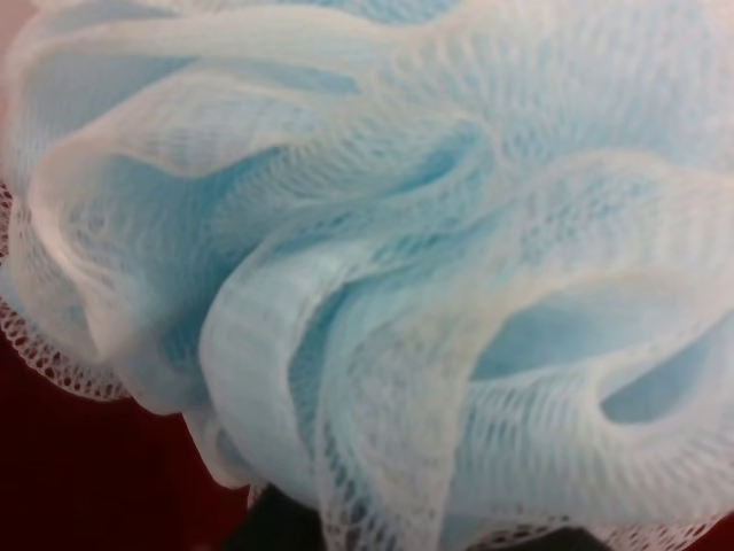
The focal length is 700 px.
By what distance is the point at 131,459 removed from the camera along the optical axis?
0.310m

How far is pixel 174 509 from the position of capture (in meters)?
0.300

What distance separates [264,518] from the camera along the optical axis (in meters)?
0.082
